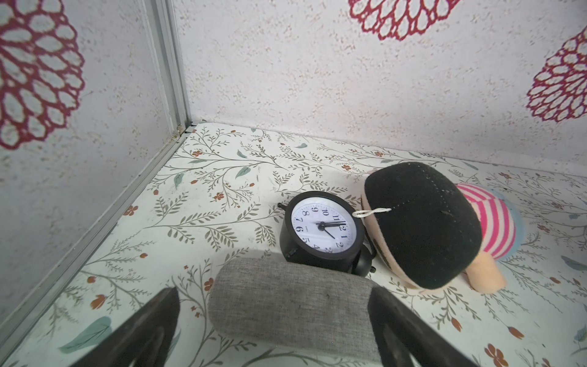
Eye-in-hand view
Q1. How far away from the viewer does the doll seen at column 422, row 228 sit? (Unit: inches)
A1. about 7.1 inches

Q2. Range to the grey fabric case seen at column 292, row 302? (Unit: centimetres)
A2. about 16.5 centimetres

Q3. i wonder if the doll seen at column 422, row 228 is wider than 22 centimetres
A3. no

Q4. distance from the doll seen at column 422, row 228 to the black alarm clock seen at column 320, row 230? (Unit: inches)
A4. about 3.6 inches

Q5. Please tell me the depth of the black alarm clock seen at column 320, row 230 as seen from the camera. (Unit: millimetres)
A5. about 216 millimetres

